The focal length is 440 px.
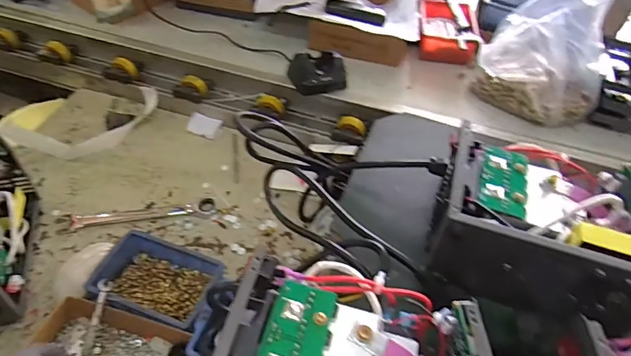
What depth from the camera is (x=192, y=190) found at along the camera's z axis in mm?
692

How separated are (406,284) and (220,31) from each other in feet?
1.864

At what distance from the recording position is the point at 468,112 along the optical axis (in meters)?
0.722

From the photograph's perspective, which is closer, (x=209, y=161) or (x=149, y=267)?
(x=149, y=267)

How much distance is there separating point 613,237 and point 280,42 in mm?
590

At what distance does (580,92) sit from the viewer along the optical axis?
0.665 metres

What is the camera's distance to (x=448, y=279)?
486 millimetres

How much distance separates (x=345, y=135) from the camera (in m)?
0.707

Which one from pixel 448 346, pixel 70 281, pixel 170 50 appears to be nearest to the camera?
pixel 448 346

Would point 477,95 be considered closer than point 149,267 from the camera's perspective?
No

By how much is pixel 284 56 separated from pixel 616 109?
1.763 feet

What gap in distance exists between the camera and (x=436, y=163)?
55.4 cm

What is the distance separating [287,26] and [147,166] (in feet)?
1.147

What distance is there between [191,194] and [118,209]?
110mm

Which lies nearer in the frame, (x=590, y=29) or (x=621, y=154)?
(x=590, y=29)

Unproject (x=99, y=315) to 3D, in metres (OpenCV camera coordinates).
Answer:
(-0.249, 0.158, 0.507)

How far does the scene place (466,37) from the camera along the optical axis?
768mm

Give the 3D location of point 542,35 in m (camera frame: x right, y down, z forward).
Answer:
(0.342, -0.214, 0.665)

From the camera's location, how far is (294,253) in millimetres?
624

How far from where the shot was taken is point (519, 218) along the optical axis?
440mm

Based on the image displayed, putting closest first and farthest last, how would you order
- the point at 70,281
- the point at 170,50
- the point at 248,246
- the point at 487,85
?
the point at 70,281 < the point at 248,246 < the point at 487,85 < the point at 170,50

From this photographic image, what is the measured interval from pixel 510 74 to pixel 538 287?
357 mm

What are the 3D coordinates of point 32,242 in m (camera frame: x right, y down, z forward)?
(-0.400, 0.091, 0.618)
